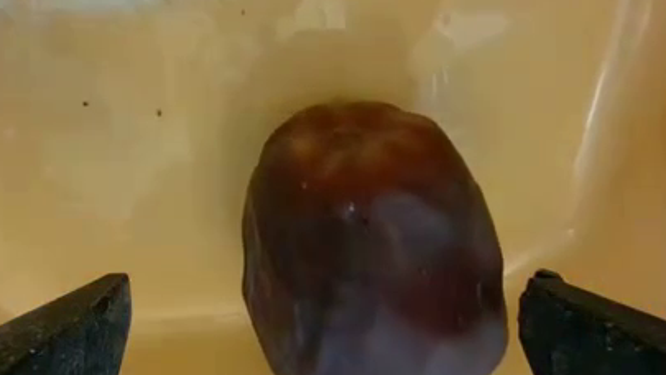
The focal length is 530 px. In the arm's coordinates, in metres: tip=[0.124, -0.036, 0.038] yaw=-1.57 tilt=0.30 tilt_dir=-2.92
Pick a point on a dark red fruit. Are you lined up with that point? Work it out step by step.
Dark red fruit: pixel (374, 290)
Going straight down, the gripper lands at: (318, 291)
Offset right in the image ≈ 0.008 m
Offset up in the image ≈ 0.010 m
Image right, in the arm's axes = (cos(yaw), sin(yaw)) = (cos(-1.57), sin(-1.57)) = (0.001, -1.000)
Image up, in the arm's axes = (-sin(yaw), cos(yaw)) = (1.000, 0.001)
Move = offset right · image right + offset up · image up = 0.008 · (0.001, -1.000) + 0.010 · (1.000, 0.001) = (0.010, -0.008) m
Target = tip + move = (0.124, -0.036) + (0.010, -0.008) = (0.134, -0.044) m
Distance to move = √(0.010² + (-0.008)²) = 0.013 m
Lined up (within 0.02 m)? 0.013 < 0.02, so yes
